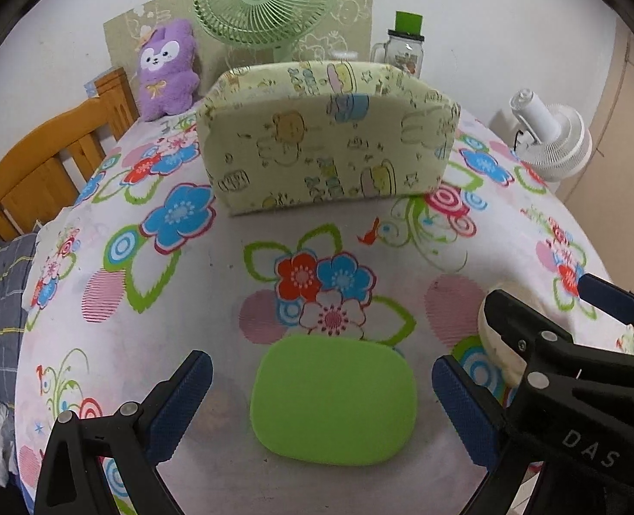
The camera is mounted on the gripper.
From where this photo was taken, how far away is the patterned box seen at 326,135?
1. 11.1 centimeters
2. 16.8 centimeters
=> 2.
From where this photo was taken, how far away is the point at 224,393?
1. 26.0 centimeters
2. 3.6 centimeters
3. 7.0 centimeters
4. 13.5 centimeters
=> 4.
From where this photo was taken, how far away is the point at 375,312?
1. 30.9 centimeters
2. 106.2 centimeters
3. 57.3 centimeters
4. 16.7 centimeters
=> 4.
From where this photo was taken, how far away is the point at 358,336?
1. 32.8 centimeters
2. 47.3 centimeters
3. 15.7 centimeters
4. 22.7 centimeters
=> 3.
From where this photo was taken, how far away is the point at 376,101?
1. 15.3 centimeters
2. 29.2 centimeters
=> 1.
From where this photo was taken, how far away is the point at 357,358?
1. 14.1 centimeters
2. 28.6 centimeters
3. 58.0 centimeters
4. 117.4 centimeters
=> 1.
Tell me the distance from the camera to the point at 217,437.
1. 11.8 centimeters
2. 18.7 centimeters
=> 1.
